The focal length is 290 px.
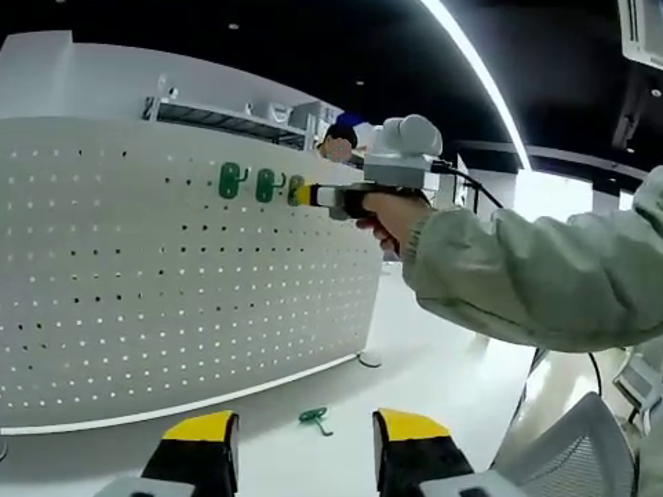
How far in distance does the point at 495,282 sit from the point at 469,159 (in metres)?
6.114

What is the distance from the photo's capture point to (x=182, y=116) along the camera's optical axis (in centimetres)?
212.2

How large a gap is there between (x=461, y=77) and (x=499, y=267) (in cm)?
363.0

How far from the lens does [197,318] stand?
325 mm

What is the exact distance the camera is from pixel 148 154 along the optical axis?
0.250m

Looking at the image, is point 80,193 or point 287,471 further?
point 287,471

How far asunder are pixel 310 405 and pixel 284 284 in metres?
0.193

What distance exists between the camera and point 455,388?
49.5cm

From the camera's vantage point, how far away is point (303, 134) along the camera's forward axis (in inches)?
108.77

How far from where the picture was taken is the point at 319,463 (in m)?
0.282

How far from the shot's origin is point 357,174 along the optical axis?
1.598 feet

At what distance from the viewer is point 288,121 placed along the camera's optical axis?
2870mm

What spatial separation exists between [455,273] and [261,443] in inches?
11.86

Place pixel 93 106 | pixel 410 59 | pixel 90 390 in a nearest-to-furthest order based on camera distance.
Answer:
1. pixel 90 390
2. pixel 93 106
3. pixel 410 59

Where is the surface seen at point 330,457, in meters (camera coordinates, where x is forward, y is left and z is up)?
(0.294, -0.004, -0.257)

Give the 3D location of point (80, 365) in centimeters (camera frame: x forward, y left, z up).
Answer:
(21.7, 28.0, -12.5)

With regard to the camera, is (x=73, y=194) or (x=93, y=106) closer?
(x=73, y=194)

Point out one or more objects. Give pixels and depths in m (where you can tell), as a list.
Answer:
- mesh basket [567, 471]
- spare green hook [312, 419]: 0.365 m
- white pegboard [153, 265]: 0.276 m
